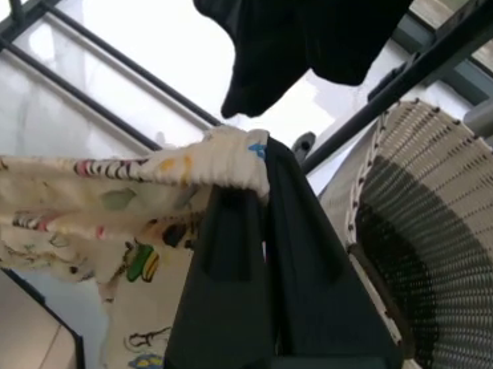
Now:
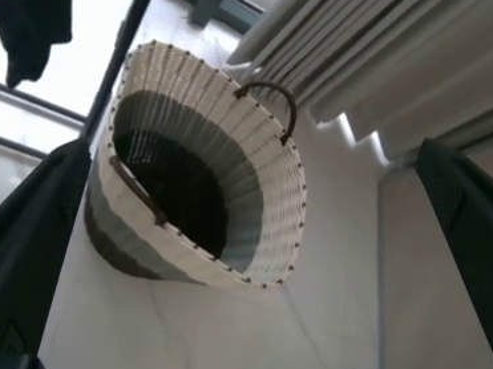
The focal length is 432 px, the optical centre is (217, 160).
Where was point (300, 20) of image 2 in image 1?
out of view
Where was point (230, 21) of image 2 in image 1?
[460, 87]
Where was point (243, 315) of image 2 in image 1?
out of view
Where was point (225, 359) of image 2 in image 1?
out of view
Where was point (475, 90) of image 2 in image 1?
out of view
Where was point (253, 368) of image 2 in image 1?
out of view
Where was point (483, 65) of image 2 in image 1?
out of view
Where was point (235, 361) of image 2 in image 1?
out of view
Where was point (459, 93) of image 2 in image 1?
out of view
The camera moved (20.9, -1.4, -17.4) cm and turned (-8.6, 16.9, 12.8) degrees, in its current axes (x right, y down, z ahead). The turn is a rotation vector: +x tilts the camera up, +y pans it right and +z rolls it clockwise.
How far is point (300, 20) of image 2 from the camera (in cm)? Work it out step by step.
Match in image 1: out of view, so can't triangulate
Depth by eye ≈ 133.8 cm
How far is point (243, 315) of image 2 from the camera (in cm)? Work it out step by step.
Match in image 1: out of view, so can't triangulate
Depth by eye ≈ 131.1 cm
